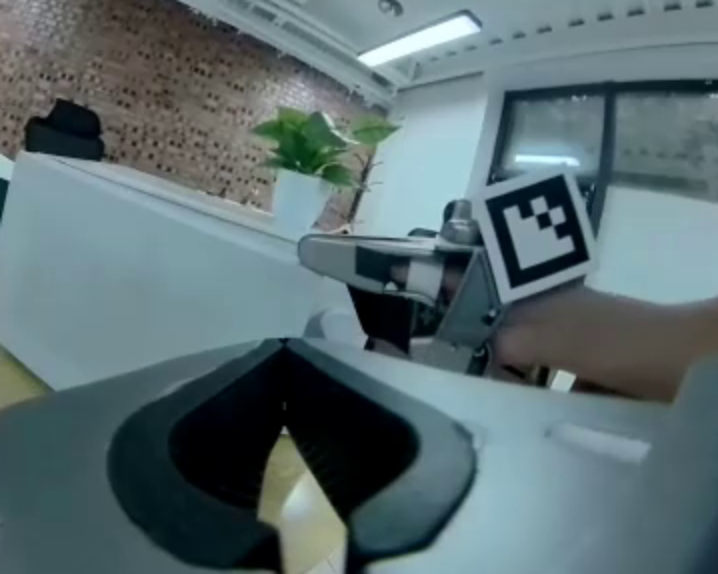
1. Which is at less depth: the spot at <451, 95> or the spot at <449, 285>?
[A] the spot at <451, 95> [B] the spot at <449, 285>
[B] the spot at <449, 285>
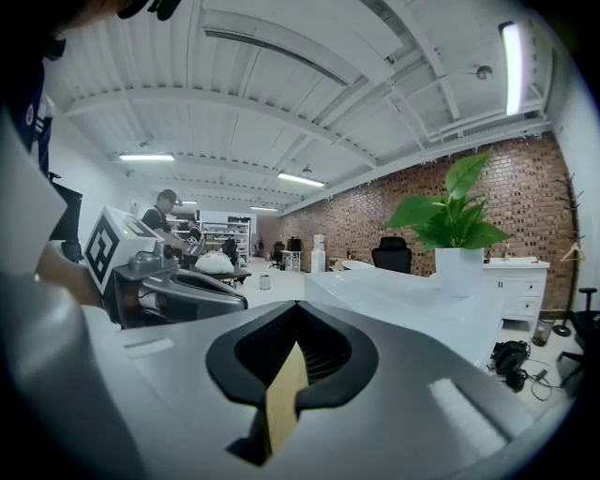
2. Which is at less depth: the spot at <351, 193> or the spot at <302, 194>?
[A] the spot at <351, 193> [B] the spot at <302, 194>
[A] the spot at <351, 193>
